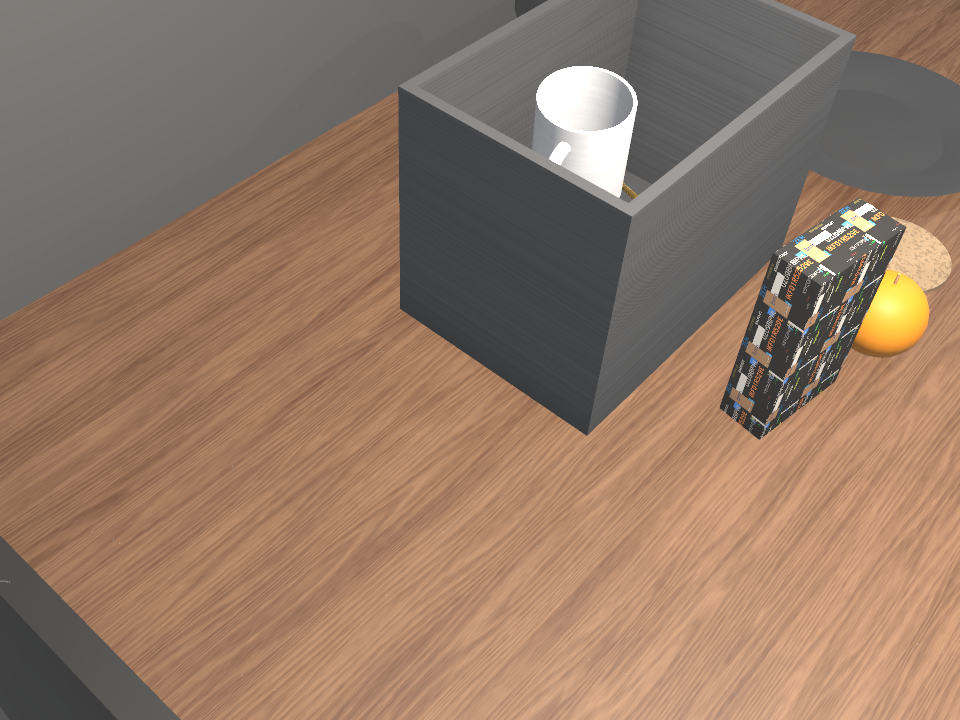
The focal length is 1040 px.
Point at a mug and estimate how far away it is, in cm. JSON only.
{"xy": [586, 110], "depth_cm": 80.6}
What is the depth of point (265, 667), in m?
0.666
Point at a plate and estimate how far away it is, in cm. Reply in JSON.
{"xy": [892, 129], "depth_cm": 109.7}
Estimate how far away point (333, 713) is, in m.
0.648
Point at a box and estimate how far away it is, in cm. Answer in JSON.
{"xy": [809, 315], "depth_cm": 70.8}
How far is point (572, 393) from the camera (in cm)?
78.8
